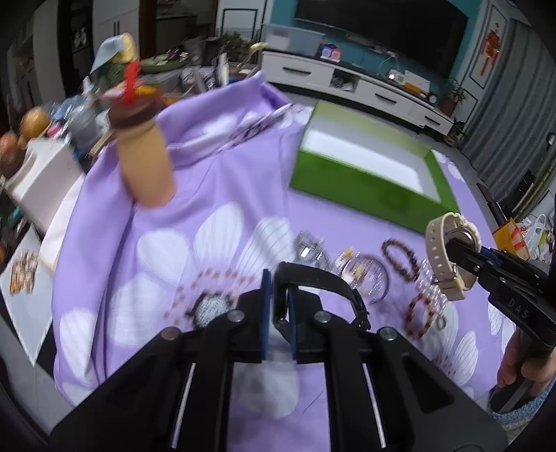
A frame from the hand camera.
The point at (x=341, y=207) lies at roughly 0.31 metres from the camera.
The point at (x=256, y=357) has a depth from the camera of 0.06 metres.
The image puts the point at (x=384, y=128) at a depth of 0.37 metres.
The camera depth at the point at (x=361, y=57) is 1.47 metres.
